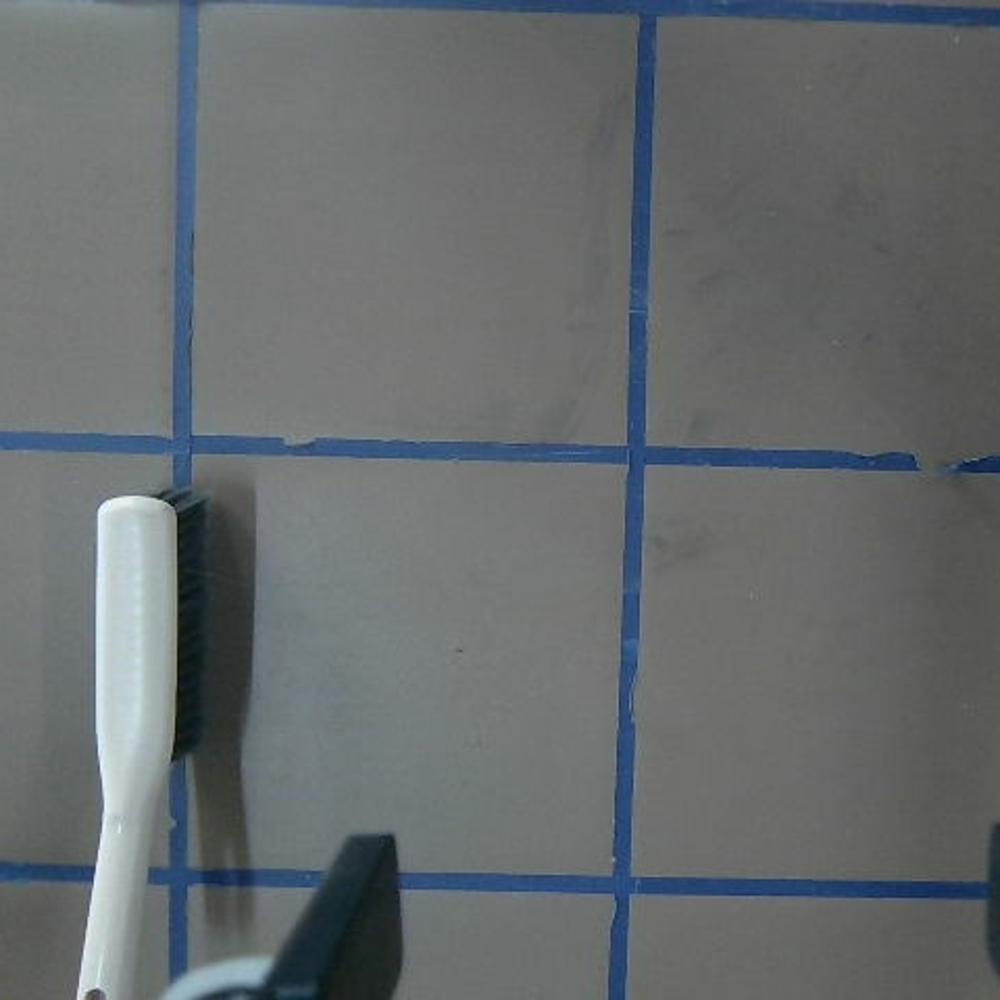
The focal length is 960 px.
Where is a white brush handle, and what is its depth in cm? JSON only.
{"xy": [138, 526], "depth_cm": 46.5}
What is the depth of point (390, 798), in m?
0.528
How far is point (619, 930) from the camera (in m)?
0.533
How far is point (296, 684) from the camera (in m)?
0.524
